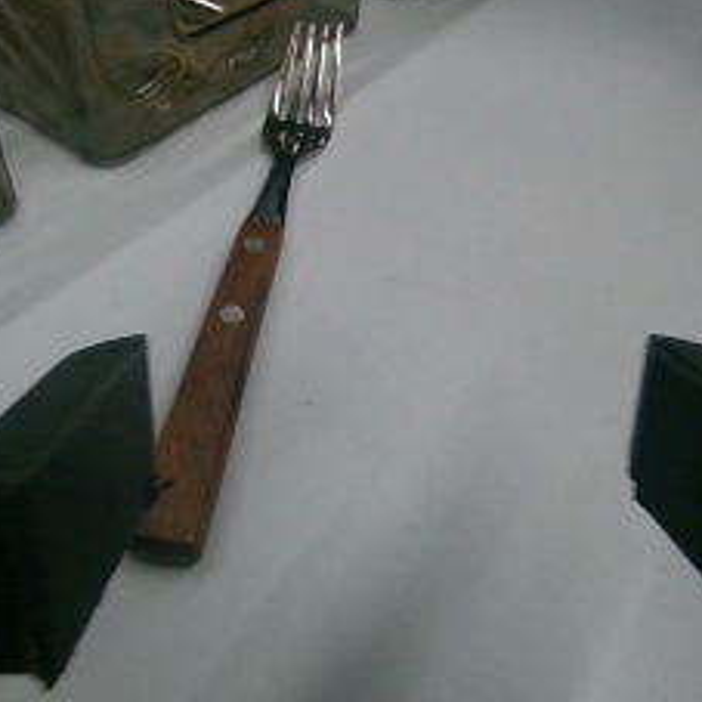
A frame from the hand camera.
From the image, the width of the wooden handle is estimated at 0.6 inches.
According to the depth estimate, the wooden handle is 5.9 inches from the camera.
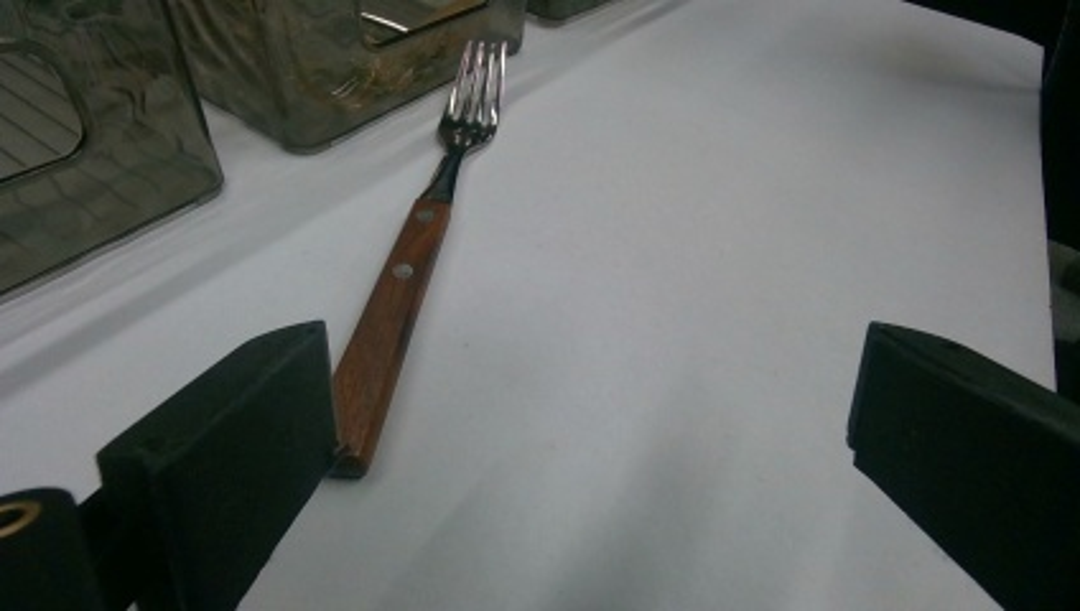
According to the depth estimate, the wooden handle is 5.7 inches from the camera.
